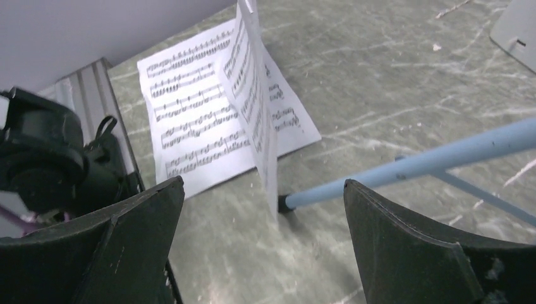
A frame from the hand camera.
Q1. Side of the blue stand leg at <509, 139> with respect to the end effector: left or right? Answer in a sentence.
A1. To grasp the blue stand leg at <509, 139>, the jaws have to slide right.

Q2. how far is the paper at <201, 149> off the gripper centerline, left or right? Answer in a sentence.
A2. Lining my fingers up with the paper at <201, 149> takes a sideways move of 0.088m left.

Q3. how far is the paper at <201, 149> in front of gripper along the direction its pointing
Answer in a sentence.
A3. The axial distance from the jaws to the paper at <201, 149> is 0.152m.

